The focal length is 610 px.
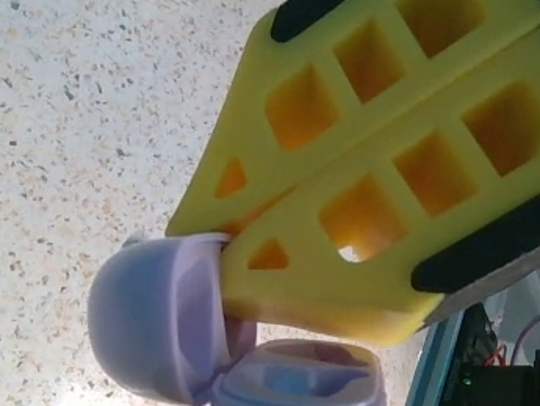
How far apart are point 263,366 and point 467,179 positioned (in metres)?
0.04

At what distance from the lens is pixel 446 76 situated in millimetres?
83

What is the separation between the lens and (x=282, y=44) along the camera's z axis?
0.306ft

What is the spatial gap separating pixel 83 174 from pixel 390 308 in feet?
0.69

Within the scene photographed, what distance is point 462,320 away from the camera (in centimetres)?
55.3

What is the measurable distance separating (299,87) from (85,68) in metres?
0.20

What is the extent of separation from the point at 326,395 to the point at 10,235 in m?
0.20

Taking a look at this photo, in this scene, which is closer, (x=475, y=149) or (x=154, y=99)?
(x=475, y=149)

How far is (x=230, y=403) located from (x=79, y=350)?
0.658ft

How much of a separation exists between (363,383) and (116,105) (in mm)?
238

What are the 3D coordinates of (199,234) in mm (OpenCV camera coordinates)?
(-9, 4, 84)

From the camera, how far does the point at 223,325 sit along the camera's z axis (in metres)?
0.09

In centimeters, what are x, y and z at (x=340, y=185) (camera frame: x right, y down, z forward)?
(1.0, -0.2, 8.6)

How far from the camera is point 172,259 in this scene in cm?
7.6

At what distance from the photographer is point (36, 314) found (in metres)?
0.24

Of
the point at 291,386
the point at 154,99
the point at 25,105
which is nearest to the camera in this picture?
the point at 291,386

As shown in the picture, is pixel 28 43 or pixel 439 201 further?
pixel 28 43

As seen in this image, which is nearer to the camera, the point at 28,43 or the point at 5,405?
the point at 5,405

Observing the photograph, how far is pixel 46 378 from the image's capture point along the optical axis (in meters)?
0.24

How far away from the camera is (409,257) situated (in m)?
0.08

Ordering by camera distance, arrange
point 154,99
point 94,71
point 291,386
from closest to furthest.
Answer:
point 291,386 < point 94,71 < point 154,99

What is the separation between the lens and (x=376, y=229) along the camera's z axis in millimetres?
88

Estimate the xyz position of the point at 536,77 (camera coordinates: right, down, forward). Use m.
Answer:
(0.035, -0.017, 0.080)
